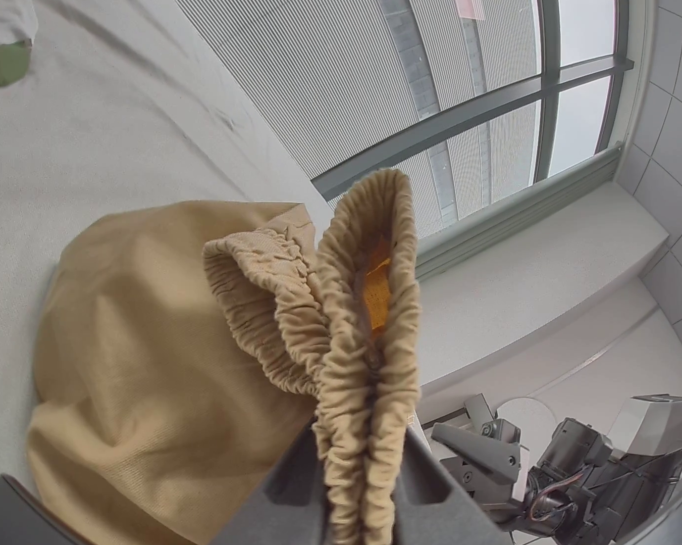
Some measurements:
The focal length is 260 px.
1. Looking at this photo, what's the depth of the spot at pixel x=544, y=341? In meters, please.
Roughly 1.91 meters.
2. Now determine: the spot at pixel x=229, y=92 or the spot at pixel x=443, y=194, which is farther from the camera?
The spot at pixel x=443, y=194.
3. distance camera the spot at pixel x=332, y=146
In meters, please.
Roughly 1.24 meters.
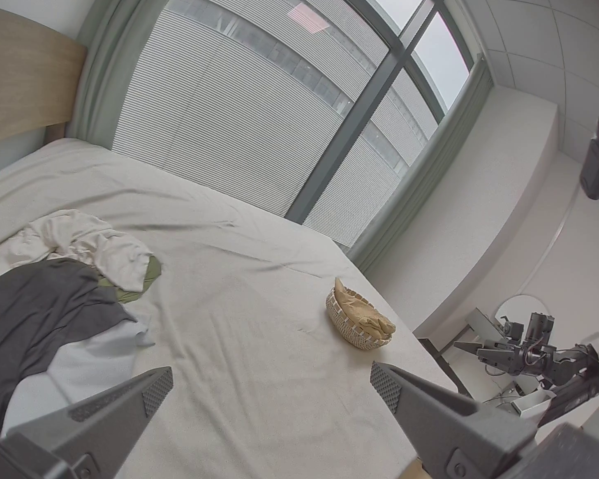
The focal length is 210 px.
4. Looking at this photo, what's the depth of the spot at pixel x=394, y=109? In meters, please.
Roughly 1.54 meters.
5. Now determine: the spot at pixel x=124, y=325 or the spot at pixel x=177, y=108, which is farther from the camera?
The spot at pixel x=177, y=108.
6. distance camera the spot at pixel x=172, y=442
In meters, please.
Roughly 0.18 meters.
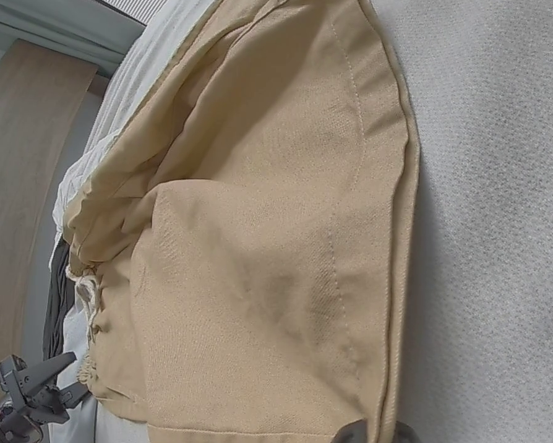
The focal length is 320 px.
7. Looking at this photo, what's the depth of the spot at pixel x=331, y=332? In meters, please.
Roughly 0.10 meters.
8. Now determine: the spot at pixel x=112, y=261 or the spot at pixel x=218, y=341, which is farther from the camera?
The spot at pixel x=112, y=261.
9. distance camera the spot at pixel x=258, y=224
In meters, please.
Roughly 0.13 meters.
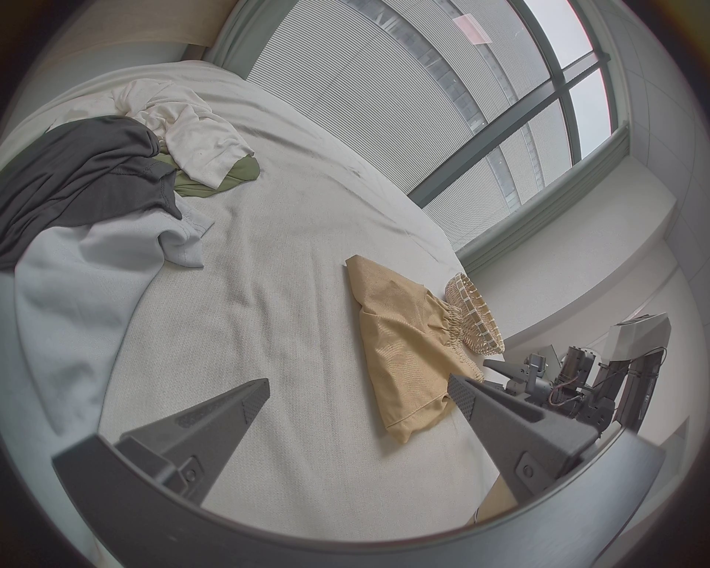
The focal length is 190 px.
10. Looking at this photo, what's the depth of the spot at pixel x=517, y=290? In meters, please.
Roughly 1.50 meters.
11. Now determine: the spot at pixel x=395, y=352 or the spot at pixel x=430, y=321, which is farther from the camera?
The spot at pixel x=430, y=321.
12. distance camera the spot at pixel x=469, y=308
In meters, please.
Roughly 0.42 meters.
